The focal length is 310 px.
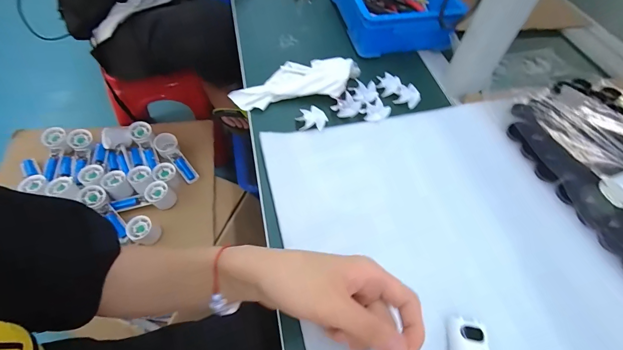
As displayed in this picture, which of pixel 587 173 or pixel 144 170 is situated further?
pixel 144 170

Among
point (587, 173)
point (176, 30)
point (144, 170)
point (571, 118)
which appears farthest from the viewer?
point (144, 170)

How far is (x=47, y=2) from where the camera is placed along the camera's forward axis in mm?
771

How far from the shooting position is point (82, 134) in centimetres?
85.3

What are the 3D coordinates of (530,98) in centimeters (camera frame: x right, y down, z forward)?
(31.4, -11.0, 44.9)

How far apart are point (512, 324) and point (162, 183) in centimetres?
76.2

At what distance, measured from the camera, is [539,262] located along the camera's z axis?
13.36 inches

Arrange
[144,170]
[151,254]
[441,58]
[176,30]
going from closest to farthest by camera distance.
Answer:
[151,254] < [441,58] < [176,30] < [144,170]

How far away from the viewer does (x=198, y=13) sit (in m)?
0.613

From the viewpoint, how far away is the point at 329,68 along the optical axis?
0.442 metres

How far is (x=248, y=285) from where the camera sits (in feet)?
0.772

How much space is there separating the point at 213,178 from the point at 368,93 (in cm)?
59.6

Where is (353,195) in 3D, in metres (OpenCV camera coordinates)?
(0.052, 0.026, 0.388)

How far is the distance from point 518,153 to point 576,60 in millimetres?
304

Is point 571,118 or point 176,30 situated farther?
point 176,30

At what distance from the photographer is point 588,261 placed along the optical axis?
1.085 ft

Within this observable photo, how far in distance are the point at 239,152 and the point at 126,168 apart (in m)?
0.300

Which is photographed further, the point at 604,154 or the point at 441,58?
the point at 441,58

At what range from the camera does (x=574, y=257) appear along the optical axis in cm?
33.5

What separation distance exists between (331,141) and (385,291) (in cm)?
21.6

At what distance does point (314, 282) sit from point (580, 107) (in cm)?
49.5

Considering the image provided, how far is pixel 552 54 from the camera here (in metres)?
0.562

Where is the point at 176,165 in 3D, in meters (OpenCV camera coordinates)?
(-0.371, -0.027, 0.860)
